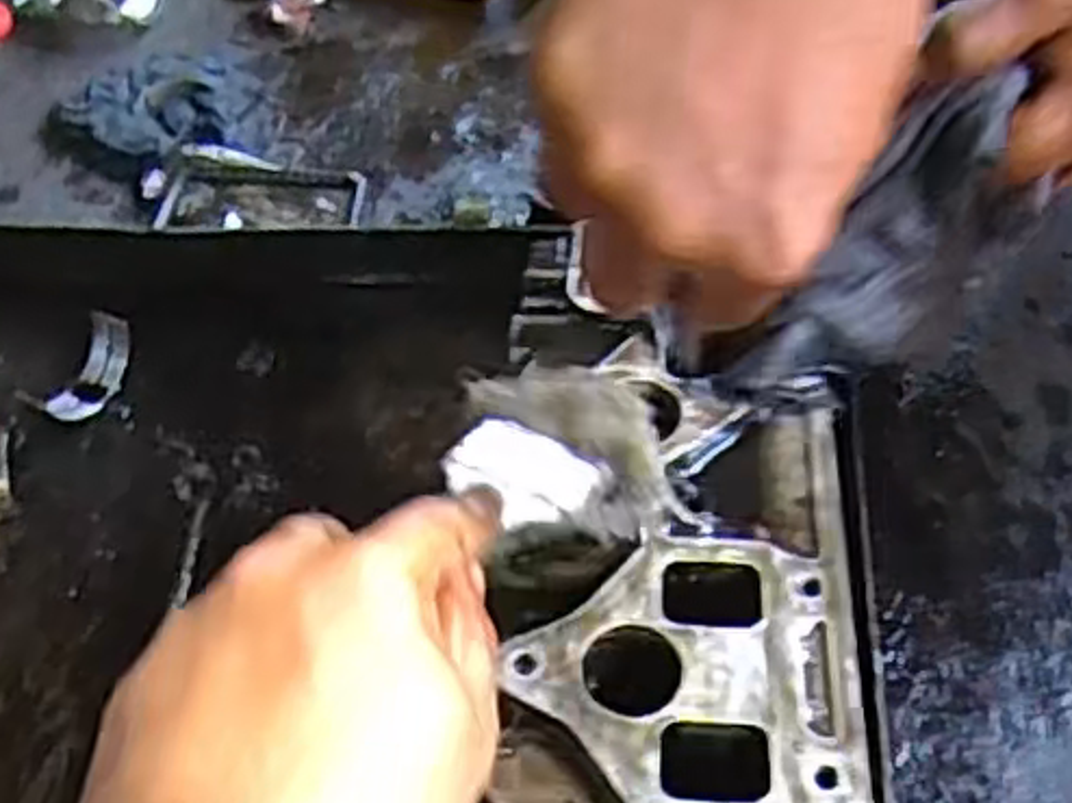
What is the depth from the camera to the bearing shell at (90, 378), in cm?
78.8
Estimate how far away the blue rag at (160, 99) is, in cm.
95.4
